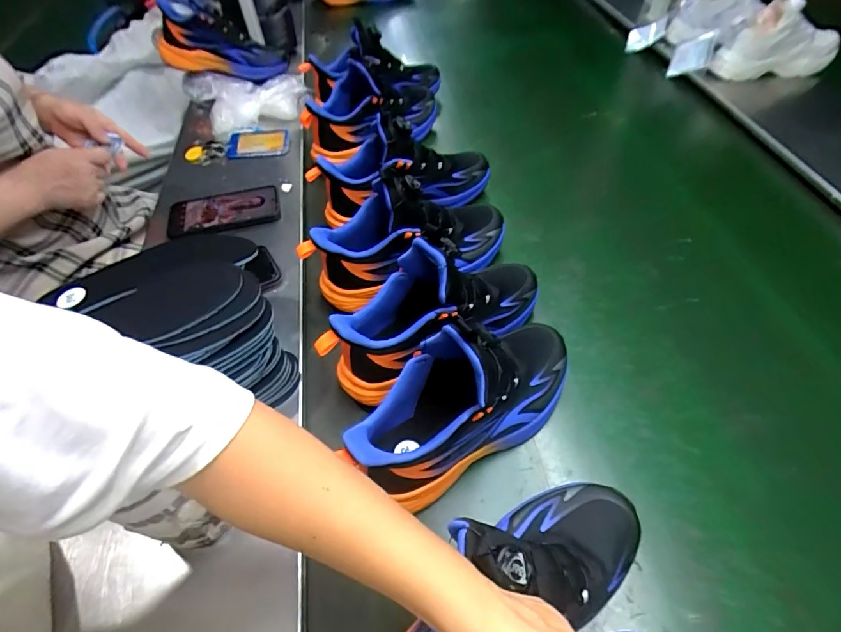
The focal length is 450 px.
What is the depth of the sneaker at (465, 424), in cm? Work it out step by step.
Opposite edges: (545, 324), (394, 500)
True size across the view ≈ 21.9 cm
Size in the image = √((545 − 394)² + (500 − 324)²) = 232 px
Distance from the camera = focal length × true size ÷ size in the image = 450 × 21.9 ÷ 232 = 42.5 cm
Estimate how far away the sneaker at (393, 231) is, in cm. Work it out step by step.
Opposite edges: (318, 279), (502, 217)
True size across the view ≈ 24.7 cm
Size in the image = √((502 − 318)² + (279 − 217)²) = 194 px
Distance from the camera = focal length × true size ÷ size in the image = 450 × 24.7 ÷ 194 = 57.3 cm
